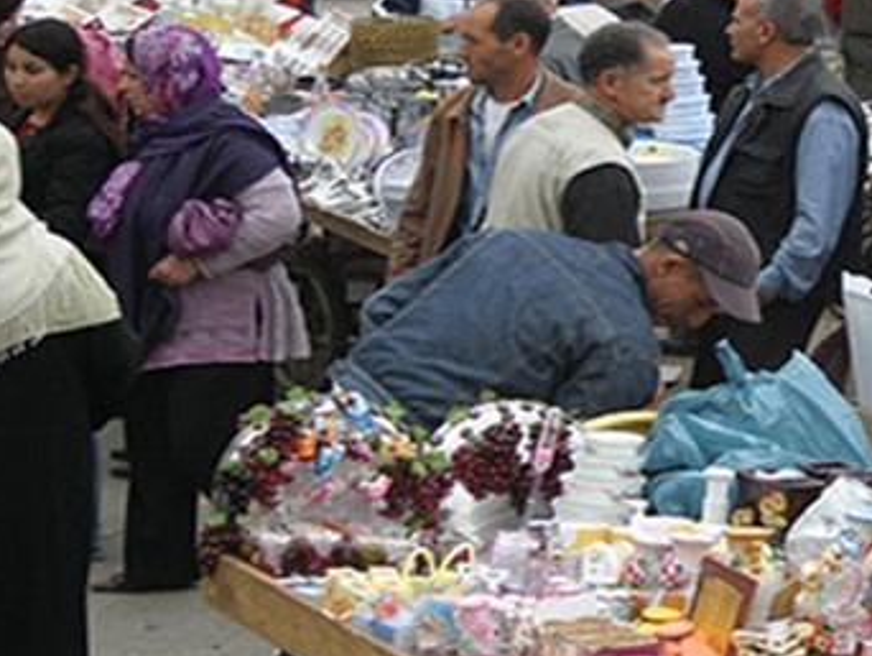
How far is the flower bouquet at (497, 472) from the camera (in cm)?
480.9
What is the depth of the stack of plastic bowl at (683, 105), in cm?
910.9
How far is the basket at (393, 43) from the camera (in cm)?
1017.2
